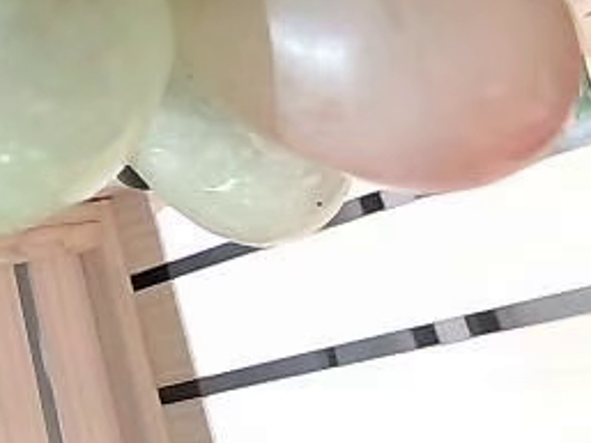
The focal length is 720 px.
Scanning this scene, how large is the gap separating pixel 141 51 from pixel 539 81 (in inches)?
1.44

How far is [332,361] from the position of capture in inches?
18.11

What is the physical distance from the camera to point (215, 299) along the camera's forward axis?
492mm

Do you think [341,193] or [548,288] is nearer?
[341,193]

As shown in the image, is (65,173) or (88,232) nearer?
(65,173)

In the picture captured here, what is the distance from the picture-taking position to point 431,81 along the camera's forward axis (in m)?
0.064

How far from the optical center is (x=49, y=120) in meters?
0.068

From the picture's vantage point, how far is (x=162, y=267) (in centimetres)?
49.1

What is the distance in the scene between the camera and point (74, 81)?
2.63 inches

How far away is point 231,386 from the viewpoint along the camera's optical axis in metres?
0.489

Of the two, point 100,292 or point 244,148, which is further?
point 100,292

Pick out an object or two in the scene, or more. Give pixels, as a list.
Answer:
- grapes (371, 30)

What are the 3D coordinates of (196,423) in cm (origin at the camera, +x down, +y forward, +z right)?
(13.2, 49.3, -6.7)

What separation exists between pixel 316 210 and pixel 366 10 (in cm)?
3.8

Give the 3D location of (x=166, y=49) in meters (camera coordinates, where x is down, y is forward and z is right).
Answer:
(-0.017, 0.067, -0.012)

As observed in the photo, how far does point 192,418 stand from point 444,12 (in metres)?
0.462

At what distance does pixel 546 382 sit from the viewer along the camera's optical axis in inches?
16.08
